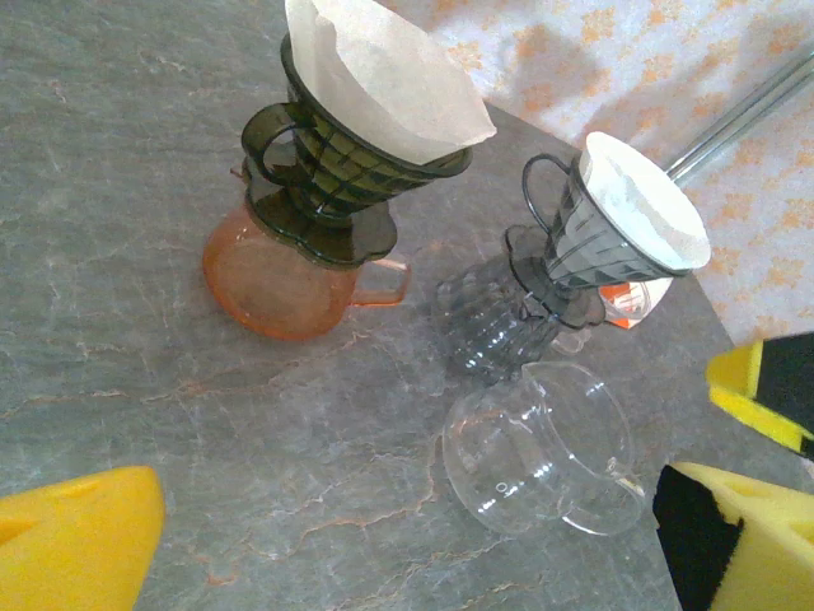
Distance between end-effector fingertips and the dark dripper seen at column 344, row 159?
around 16.9 centimeters
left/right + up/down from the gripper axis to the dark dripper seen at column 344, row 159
left 2.9 centimeters, up 3.3 centimeters
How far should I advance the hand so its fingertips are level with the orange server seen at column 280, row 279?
around 25.4 centimeters
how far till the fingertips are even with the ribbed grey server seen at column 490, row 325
around 25.8 centimeters
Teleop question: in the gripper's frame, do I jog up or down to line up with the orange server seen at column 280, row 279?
down
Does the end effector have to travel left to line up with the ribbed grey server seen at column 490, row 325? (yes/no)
no
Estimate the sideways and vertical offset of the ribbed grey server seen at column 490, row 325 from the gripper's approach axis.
right 6.1 centimeters, down 10.1 centimeters
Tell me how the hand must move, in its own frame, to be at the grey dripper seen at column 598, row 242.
right 11.2 centimeters, down 2.2 centimeters, forward 21.3 centimeters
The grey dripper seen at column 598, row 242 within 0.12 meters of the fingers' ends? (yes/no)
no
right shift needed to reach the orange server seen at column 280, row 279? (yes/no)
no
